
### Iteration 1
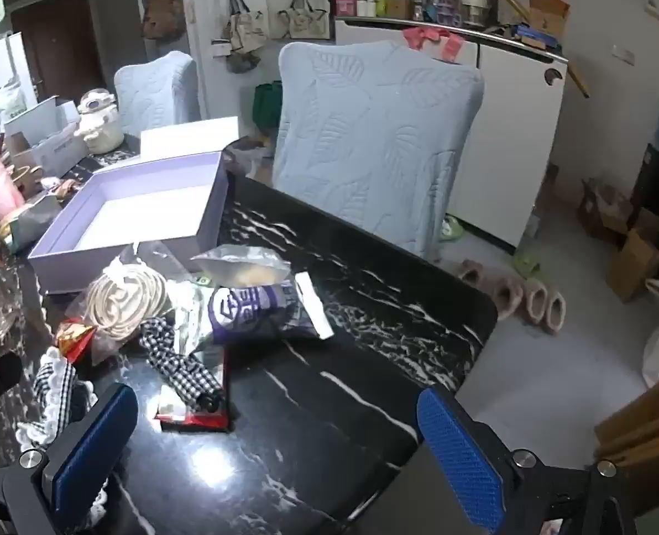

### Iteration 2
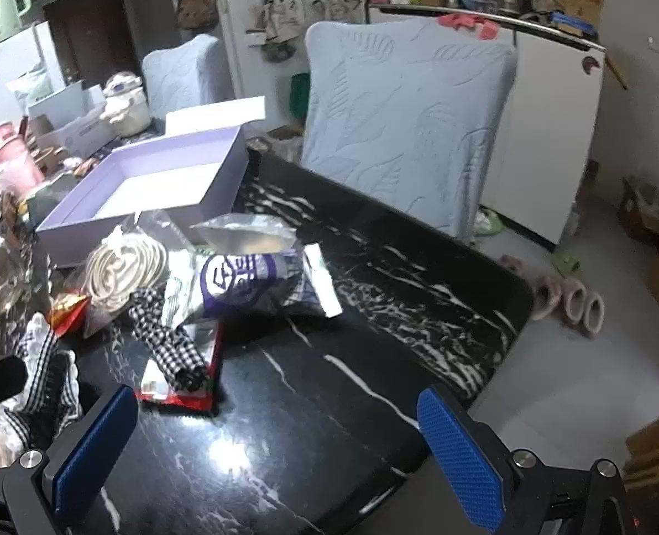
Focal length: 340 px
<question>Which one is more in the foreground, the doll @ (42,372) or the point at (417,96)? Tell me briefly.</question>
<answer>The closer one is the doll @ (42,372).</answer>
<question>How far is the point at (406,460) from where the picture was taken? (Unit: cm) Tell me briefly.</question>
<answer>I'd say 17.4 cm.</answer>
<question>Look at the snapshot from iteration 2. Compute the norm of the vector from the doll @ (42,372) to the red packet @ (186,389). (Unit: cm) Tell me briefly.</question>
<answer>roughly 10.1 cm</answer>
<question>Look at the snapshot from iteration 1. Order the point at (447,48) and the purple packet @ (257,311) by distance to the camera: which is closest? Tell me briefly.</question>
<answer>Looks like the purple packet @ (257,311).</answer>
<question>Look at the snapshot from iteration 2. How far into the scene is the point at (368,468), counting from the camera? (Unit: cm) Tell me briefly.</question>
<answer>That's 17.0 cm.</answer>
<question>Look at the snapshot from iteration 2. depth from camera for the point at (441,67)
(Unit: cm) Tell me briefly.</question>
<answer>The camera is 49.8 cm from the point at (441,67).</answer>
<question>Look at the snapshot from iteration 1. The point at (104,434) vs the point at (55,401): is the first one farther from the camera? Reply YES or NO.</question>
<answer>NO</answer>
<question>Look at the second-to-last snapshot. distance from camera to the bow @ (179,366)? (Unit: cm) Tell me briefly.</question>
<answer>I'd say 22.5 cm.</answer>
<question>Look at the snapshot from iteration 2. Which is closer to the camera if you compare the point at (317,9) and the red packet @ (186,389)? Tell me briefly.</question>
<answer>The red packet @ (186,389) is the nearer one.</answer>
